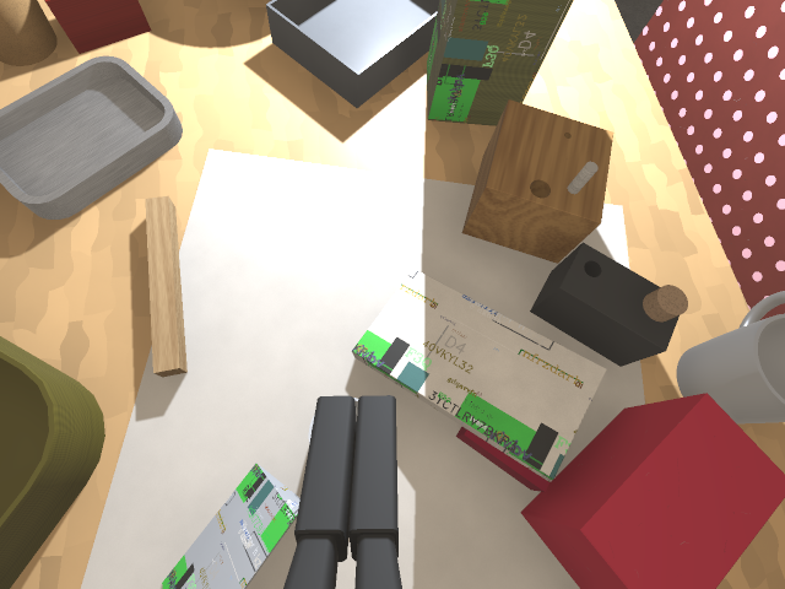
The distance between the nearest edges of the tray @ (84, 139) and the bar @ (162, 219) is 0.041 metres.
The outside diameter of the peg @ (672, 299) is 0.023 metres.
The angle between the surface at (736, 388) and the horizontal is 88°.
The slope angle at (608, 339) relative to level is 90°.
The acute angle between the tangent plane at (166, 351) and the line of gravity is 90°.
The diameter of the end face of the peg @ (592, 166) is 0.009 metres.
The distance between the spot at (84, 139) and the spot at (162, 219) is 0.120 metres.
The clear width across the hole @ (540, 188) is 0.017 metres.
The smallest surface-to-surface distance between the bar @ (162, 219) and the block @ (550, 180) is 0.247 metres.
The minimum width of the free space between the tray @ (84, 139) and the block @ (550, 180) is 0.277 metres.
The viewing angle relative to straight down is 21°.
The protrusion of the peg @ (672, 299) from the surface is 0.017 metres.
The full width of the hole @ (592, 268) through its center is 0.014 metres.
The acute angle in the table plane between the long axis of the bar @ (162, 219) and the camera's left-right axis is 77°.
